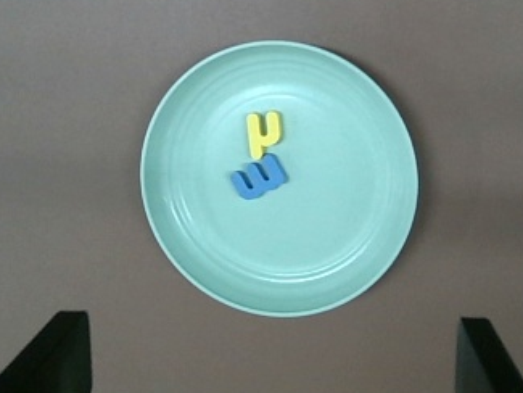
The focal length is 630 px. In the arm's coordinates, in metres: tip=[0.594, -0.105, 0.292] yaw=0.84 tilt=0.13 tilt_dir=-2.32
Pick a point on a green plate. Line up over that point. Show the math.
Green plate: at (350, 260)
Going straight down, the gripper lands at: (352, 162)
Offset right in the picture ≈ -0.002 m
Offset up in the picture ≈ -0.071 m
Picture right, in the arm's axes = (cos(yaw), sin(yaw)) = (cos(0.84), sin(0.84)) = (0.667, 0.745)
Picture up, in the arm's axes = (-sin(yaw), cos(yaw)) = (-0.745, 0.667)
Move = offset right × picture right + offset up × picture up = -0.002 × (0.667, 0.745) + (-0.071) × (-0.745, 0.667) = (0.052, -0.049) m
New position = tip + move = (0.594, -0.105) + (0.052, -0.049) = (0.646, -0.154) m
Distance to move = √(0.052² + (-0.049)²) = 0.071 m
Lined up before the move (within 0.02 m)? 0.071 ≥ 0.02, so no
